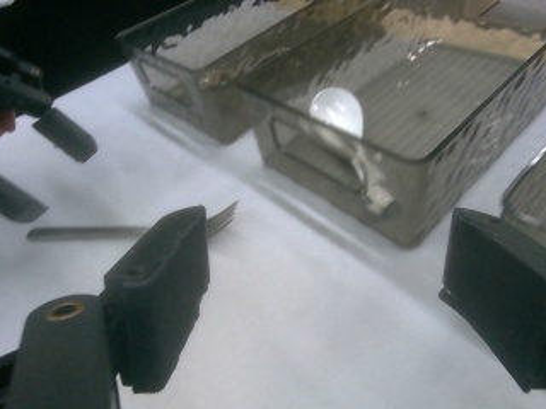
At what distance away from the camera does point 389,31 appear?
1.152 ft

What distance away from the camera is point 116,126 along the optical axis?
0.41 m

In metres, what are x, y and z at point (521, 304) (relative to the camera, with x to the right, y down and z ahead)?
(0.049, 0.020, 0.070)

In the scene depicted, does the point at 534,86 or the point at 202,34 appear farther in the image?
the point at 202,34

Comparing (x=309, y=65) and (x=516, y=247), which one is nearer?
(x=516, y=247)

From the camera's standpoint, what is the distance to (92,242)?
29.5 cm

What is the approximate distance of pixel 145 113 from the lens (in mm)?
415

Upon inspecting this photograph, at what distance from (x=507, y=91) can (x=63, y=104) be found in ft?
1.56

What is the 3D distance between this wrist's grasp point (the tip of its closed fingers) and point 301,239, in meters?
0.15

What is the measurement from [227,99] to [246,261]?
0.15m

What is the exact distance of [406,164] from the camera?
0.18 meters

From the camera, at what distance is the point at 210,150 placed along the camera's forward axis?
347 mm

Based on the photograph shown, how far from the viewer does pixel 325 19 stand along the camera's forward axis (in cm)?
35.5

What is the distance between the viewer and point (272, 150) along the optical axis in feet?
0.94

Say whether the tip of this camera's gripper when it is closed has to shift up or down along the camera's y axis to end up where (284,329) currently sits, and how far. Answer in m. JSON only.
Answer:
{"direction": "down", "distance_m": 0.066}

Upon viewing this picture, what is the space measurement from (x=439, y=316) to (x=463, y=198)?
9.1 centimetres

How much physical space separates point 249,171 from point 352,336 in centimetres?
16.4

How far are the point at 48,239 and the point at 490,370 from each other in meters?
0.32

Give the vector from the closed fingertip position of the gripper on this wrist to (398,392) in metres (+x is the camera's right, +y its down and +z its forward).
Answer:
(0.047, 0.087, 0.068)

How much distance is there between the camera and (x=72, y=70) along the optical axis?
1.736 feet

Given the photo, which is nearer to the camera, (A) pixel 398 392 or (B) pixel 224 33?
(A) pixel 398 392

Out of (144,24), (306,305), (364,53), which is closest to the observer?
(306,305)

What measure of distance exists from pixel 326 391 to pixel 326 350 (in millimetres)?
21

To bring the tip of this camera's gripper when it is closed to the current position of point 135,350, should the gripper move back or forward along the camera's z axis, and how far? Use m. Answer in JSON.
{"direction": "back", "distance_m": 0.045}

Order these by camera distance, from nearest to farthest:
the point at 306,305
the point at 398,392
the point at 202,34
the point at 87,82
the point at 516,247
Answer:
1. the point at 516,247
2. the point at 398,392
3. the point at 306,305
4. the point at 202,34
5. the point at 87,82

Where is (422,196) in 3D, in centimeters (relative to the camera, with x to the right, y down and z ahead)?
(8.1, -0.4, 19.8)

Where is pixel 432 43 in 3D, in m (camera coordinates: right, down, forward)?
(0.174, -0.176, 0.394)
